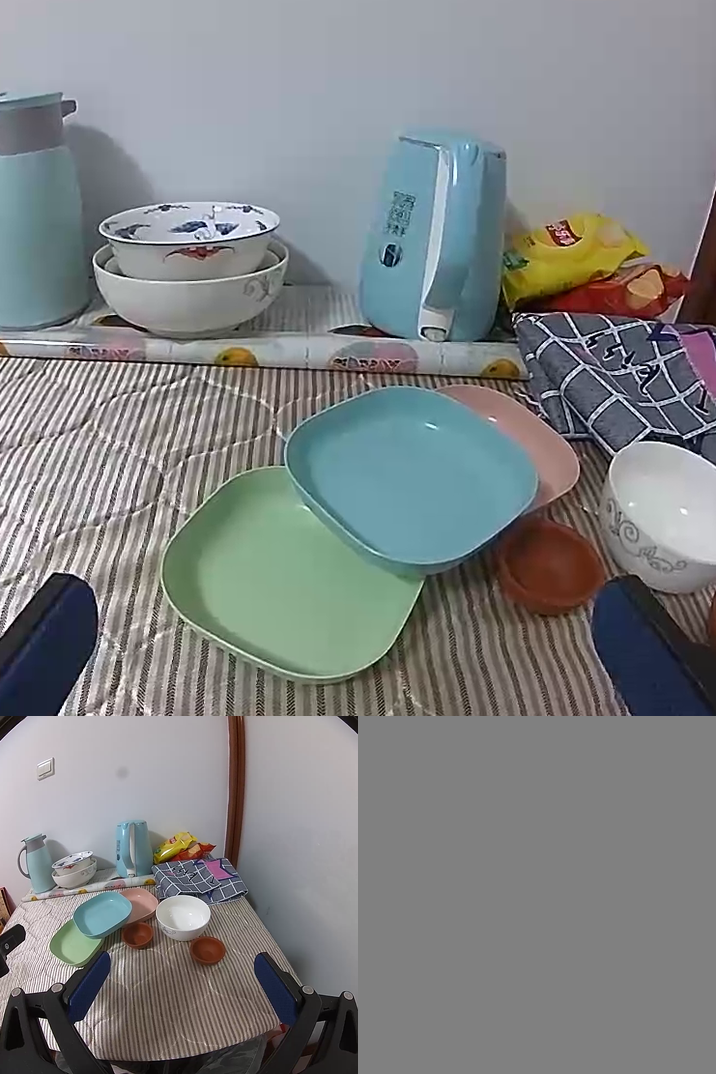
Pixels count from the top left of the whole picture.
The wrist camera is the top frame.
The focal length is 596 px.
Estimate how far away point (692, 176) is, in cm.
65.4
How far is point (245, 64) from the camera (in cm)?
54.9
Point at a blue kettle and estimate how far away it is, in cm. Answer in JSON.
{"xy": [439, 252], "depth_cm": 48.0}
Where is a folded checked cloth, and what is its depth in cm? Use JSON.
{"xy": [657, 382], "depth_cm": 51.4}
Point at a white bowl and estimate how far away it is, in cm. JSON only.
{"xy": [681, 517], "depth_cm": 39.3}
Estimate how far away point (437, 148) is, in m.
0.487
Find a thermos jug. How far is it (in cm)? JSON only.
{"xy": [24, 212], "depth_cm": 48.6}
